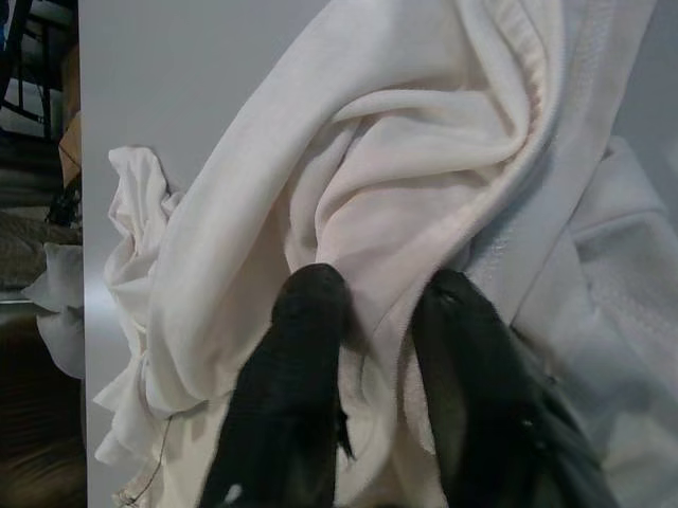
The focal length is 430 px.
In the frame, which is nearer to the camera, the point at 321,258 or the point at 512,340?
the point at 512,340

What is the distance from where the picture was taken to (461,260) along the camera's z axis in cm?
10.2

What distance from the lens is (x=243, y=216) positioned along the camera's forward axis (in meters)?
0.12

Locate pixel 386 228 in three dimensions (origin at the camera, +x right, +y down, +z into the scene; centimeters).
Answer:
(1.0, -0.6, 10.4)

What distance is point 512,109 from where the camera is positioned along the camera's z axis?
98 mm

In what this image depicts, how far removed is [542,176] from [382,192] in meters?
0.04

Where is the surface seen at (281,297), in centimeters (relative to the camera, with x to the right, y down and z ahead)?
(-1.2, 0.8, 8.3)

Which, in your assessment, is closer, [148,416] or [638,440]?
[638,440]

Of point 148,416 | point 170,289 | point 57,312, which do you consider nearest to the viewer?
point 170,289

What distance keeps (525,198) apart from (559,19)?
0.04m

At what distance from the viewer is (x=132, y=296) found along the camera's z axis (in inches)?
11.28

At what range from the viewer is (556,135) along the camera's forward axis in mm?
102

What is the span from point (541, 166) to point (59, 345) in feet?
4.16

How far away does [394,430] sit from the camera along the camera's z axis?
95 mm

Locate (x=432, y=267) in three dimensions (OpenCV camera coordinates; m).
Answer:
(0.020, 0.003, 0.095)

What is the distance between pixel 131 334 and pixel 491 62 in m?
0.31

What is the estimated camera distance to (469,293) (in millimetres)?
83

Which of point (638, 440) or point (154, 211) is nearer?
point (638, 440)

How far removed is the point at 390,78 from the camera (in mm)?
110

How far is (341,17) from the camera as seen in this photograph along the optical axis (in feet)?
0.38

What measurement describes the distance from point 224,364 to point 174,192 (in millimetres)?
206

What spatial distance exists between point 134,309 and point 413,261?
25.6 cm

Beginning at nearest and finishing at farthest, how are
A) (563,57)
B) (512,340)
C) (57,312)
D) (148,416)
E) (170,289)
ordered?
(512,340), (563,57), (170,289), (148,416), (57,312)
